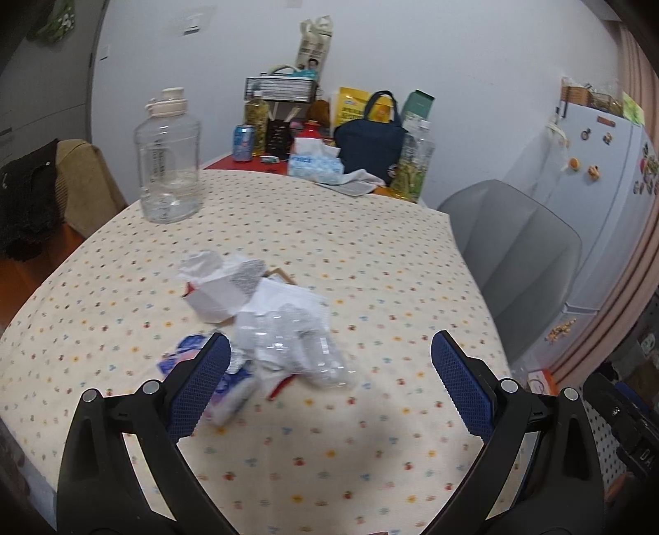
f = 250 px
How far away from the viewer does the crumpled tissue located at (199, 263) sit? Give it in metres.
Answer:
0.246 metres
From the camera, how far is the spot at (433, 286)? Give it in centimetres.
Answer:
36.4 centimetres
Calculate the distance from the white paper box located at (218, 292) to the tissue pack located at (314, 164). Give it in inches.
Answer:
19.2 inches
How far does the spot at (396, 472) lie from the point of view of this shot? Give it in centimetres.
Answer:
14.8 centimetres
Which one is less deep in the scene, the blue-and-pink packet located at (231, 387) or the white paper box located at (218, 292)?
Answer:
the blue-and-pink packet
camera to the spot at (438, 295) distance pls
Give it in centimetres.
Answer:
34.9 centimetres
